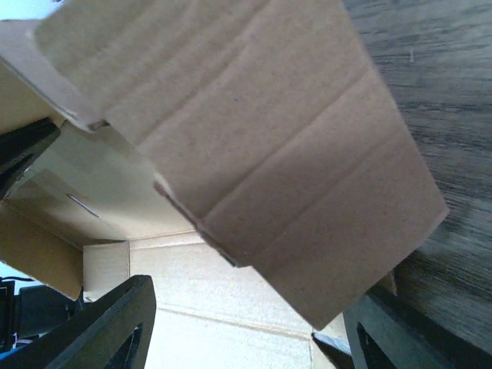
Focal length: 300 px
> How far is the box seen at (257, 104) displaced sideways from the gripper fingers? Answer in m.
0.001 right
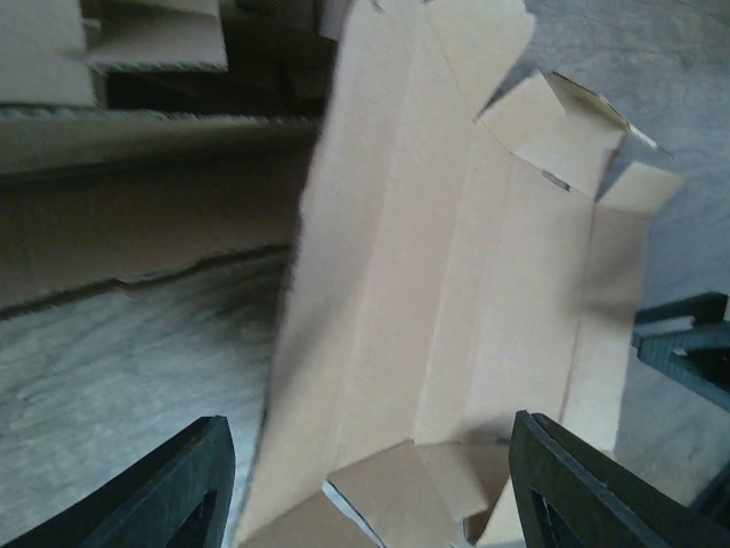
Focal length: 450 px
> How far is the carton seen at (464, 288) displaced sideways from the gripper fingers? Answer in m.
0.054 right
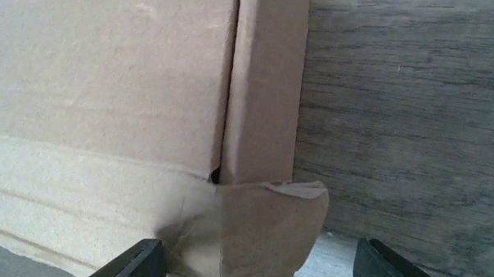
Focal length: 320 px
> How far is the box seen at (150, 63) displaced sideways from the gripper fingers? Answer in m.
0.032 left
